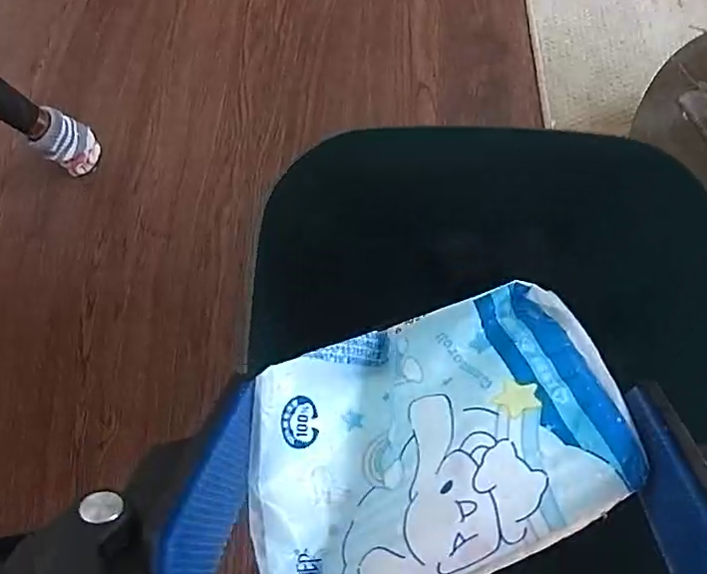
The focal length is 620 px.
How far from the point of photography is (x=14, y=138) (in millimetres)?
640

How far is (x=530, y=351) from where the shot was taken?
115mm

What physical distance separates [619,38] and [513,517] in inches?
26.53

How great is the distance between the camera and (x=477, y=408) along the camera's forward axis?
4.49 inches

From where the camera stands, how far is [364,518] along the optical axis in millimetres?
110

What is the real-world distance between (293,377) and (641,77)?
0.627 metres

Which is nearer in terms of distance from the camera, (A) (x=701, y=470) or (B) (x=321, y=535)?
(A) (x=701, y=470)

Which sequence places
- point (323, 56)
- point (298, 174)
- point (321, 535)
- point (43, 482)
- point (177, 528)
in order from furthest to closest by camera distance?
point (323, 56) > point (43, 482) > point (298, 174) > point (321, 535) > point (177, 528)

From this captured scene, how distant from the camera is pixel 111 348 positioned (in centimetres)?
55.5

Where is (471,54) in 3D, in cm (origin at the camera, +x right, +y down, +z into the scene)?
(12.5, -25.3, 62.6)

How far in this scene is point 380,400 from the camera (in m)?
0.125

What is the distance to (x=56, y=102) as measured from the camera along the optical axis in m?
0.651

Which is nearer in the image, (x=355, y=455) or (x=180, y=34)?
(x=355, y=455)

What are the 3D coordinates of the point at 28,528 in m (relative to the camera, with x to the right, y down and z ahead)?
(-0.322, 0.239, 0.505)

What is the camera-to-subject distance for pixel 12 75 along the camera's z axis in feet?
2.206

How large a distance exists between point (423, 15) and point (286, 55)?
0.163 meters

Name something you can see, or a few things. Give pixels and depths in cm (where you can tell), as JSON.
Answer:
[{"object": "cartoon animal", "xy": [437, 464], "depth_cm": 11.1}, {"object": "dark open bin", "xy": [497, 185]}]

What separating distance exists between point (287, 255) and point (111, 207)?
1.324 ft
